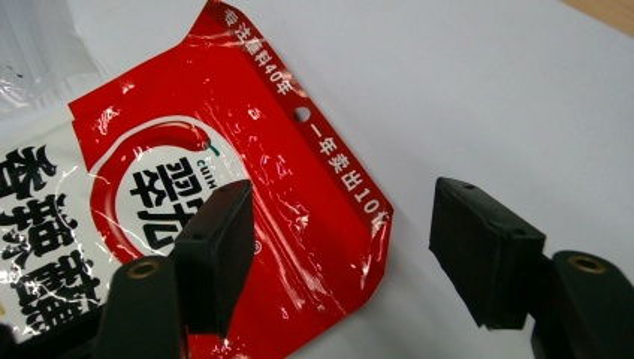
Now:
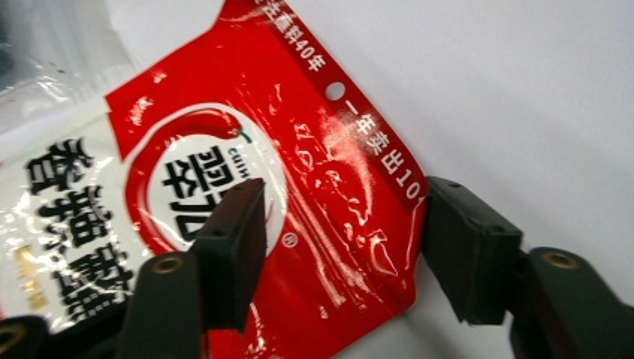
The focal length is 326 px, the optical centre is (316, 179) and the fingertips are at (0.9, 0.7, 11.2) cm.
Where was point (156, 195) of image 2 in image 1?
[123, 204]
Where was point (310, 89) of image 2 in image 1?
[278, 110]
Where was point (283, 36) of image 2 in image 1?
[253, 58]
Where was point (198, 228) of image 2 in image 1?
[167, 235]
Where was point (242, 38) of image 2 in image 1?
[213, 55]
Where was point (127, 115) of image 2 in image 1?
[94, 124]
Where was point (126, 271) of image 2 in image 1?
[92, 279]
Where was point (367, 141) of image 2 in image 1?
[328, 160]
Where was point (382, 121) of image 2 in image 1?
[343, 145]
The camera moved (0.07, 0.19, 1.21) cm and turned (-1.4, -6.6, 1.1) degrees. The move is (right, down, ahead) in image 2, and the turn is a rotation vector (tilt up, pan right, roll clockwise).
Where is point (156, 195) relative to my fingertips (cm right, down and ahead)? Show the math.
Same point in image 1: (123, 204)
Lens distortion: small
Corrected for the turn = (123, 204) rotated by (1.4, 6.6, -1.1) degrees = (171, 198)
Parallax in x = 171 - 156 = 15 px
Pixels from centre = 171 - 316 = -145 px
Depth = (focal length * move right - pixels from centre * move ahead) / parallax = (326 * 0.07 - (-145) * 1.21) / 15 = (22.82 - (-175.45)) / 15 = 198.27 / 15 = 13.2 cm
Right of the camera = (x - centre x) * depth / focal length = (156 - 316) * 13.2 / 326 = -6.5 cm
Down from the camera = (y - centre y) * depth / focal length = (195 - 179) * 13.2 / 326 = 0.6 cm
Offset = (right, down, depth) - fingertips = (-6.5, 0.6, 13.2) - (0.9, 0.7, 11.2) = (-7.4, -0.1, 2.0) cm
Between the fingers? no
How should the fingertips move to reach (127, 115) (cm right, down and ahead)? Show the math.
Same point in image 1: (94, 124)
Lens distortion: small
Corrected for the turn = (94, 124) rotated by (1.4, 6.6, -1.1) degrees = (143, 123)
Parallax in x = 143 - 127 = 16 px
Pixels from centre = 143 - 316 = -173 px
Depth = (focal length * move right - pixels from centre * move ahead) / parallax = (326 * 0.07 - (-173) * 1.21) / 16 = (22.82 - (-209.33)) / 16 = 232.15 / 16 = 14.5 cm
Right of the camera = (x - centre x) * depth / focal length = (127 - 316) * 14.5 / 326 = -8.4 cm
Down from the camera = (y - centre y) * depth / focal length = (115 - 179) * 14.5 / 326 = -2.8 cm
Offset = (right, down, depth) - fingertips = (-8.4, -2.8, 14.5) - (0.9, 0.7, 11.2) = (-9.3, -3.5, 3.3) cm
Between the fingers? no
